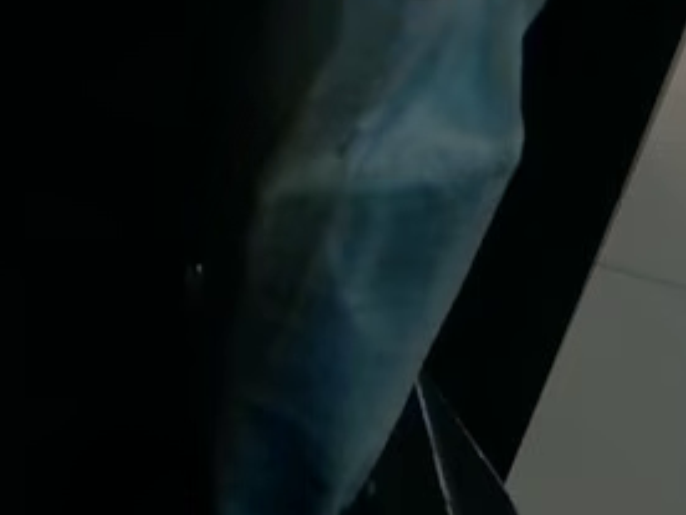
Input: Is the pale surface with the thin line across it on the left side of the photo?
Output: No, it's on the right.
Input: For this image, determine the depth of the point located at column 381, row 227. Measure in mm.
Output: 59 millimeters.
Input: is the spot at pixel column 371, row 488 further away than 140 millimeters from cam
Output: No.
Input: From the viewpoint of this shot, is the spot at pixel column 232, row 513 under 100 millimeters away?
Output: Yes.
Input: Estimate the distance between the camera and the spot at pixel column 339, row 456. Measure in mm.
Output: 66 millimeters.
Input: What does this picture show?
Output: It is a very dark close-up with a dim, bluish form in the middle, a dark pointed shape near the bottom, and a pale grey surface along the right side.
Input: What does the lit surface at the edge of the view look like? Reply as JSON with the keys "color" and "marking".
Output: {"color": "pale grey", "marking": "thin dark line"}
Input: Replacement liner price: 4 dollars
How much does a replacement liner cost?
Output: A replacement liner costs 4 dollars.
